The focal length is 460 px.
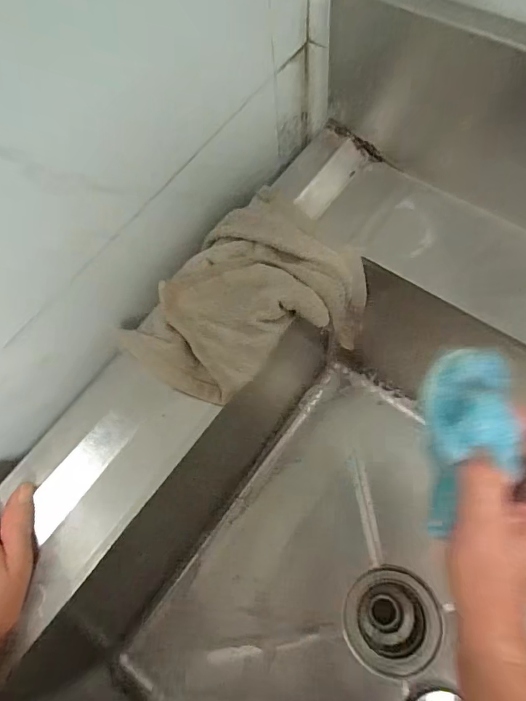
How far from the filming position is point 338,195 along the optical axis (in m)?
0.458

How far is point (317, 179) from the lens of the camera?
459mm

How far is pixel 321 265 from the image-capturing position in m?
0.424

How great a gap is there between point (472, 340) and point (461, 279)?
5.7 cm

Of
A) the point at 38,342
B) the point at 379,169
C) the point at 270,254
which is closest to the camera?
the point at 38,342

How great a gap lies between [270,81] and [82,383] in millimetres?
333

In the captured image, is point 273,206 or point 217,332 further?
point 273,206

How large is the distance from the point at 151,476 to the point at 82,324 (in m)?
0.142

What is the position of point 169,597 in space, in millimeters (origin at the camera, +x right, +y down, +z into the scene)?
(-120, 317, 586)

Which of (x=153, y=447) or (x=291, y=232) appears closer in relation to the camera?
(x=153, y=447)

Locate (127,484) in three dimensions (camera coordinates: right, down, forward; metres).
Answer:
(-0.112, 0.111, 0.377)

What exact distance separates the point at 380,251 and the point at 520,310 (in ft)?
0.437

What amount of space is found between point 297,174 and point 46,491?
0.368m

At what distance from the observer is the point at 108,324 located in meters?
0.414

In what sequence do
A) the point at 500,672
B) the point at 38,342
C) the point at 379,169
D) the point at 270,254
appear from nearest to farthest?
1. the point at 500,672
2. the point at 38,342
3. the point at 270,254
4. the point at 379,169

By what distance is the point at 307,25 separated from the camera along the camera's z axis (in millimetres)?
433

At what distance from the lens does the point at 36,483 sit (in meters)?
0.364

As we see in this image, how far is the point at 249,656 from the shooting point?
565 millimetres

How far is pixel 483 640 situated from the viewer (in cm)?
25.6

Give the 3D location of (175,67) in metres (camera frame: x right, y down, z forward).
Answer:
(-0.093, -0.299, 0.482)

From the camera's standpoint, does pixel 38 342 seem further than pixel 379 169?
No

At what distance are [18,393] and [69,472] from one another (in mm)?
78

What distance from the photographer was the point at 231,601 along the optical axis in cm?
59.0
